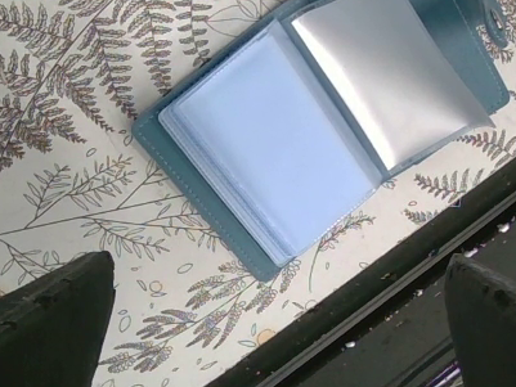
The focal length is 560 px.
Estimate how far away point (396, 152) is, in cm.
27.8
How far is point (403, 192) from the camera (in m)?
0.30
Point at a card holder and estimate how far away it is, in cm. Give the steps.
Position in the image: (456, 12)
Edges: (273, 12), (395, 172)
Size in pixels = √((395 - 273)² + (172 - 12)²) = 201 px
Real size ≈ 9.9 cm
Depth = focal length · real size / size in pixels = 560 · 9.9 / 201 = 27.6 cm
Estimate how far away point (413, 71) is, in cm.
24.9
